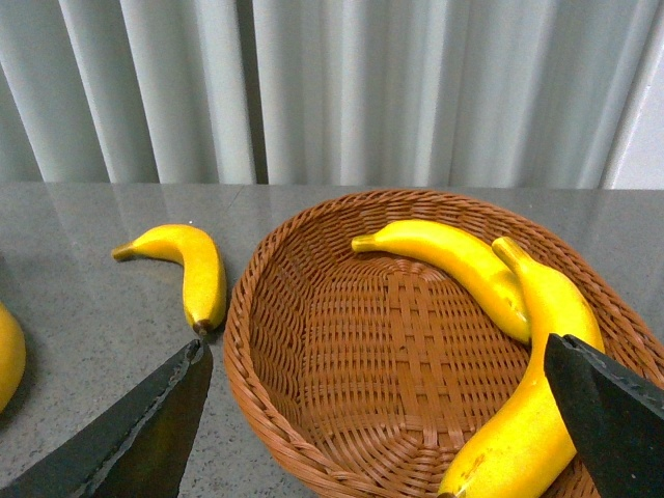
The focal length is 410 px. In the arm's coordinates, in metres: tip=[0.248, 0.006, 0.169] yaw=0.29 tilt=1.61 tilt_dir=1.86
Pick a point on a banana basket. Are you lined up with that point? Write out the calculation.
Banana basket: at (244, 342)
Spot straight below the gripper: below the image
Offset right in the image ≈ -0.062 m
Offset up in the image ≈ 0.109 m
Image right, in the arm's axes = (cos(yaw), sin(yaw)) = (cos(0.29), sin(0.29)) = (0.958, 0.286)
Image up, in the arm's axes = (-sin(yaw), cos(yaw)) = (-0.286, 0.958)
Move = offset right × image right + offset up × image up = -0.062 × (0.958, 0.286) + 0.109 × (-0.286, 0.958) = (-0.091, 0.087) m
Target = tip + move = (0.248, 0.006) + (-0.091, 0.087) = (0.157, 0.093) m
Distance to move = √((-0.091)² + 0.087²) = 0.126 m
Lined up (within 0.02 m)? 0.126 ≥ 0.02, so no
